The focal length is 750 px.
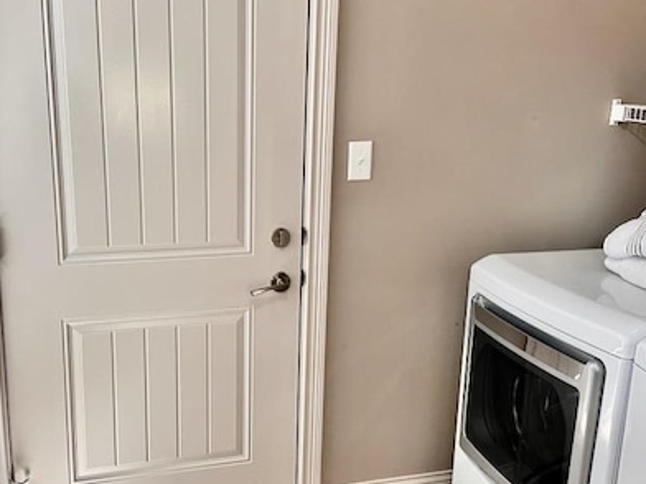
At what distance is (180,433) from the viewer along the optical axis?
2217 mm

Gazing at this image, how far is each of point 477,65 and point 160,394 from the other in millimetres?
1352

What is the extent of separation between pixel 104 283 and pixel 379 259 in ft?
2.72

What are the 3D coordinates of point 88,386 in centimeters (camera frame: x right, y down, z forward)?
(-68, 42, 209)

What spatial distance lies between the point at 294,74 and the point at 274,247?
50 cm

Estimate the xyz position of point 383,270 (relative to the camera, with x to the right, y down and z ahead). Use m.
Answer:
(0.18, 0.09, 2.33)

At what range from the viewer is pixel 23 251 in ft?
6.39

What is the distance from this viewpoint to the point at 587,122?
245 cm

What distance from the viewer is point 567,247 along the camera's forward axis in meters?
2.52

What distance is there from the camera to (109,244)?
2.03 meters

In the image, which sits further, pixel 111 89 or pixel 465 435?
pixel 465 435

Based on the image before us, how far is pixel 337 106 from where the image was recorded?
2160 mm

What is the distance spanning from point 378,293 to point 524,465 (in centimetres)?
65

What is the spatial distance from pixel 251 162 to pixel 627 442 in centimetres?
117

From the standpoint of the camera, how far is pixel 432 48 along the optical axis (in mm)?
2224

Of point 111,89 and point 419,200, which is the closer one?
point 111,89

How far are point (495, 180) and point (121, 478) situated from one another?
146 centimetres

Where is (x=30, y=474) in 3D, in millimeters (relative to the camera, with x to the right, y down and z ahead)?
(-849, 678, 2082)

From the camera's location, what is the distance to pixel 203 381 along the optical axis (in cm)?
221

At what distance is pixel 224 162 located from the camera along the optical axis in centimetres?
209
